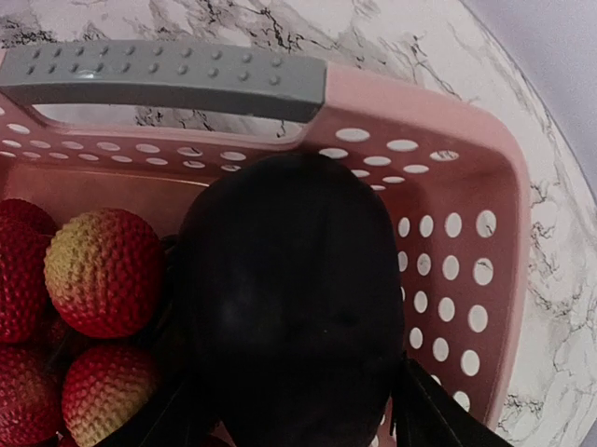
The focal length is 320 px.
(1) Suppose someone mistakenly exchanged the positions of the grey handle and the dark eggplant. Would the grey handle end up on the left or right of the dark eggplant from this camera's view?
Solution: Right.
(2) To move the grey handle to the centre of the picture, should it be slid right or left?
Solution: Right.
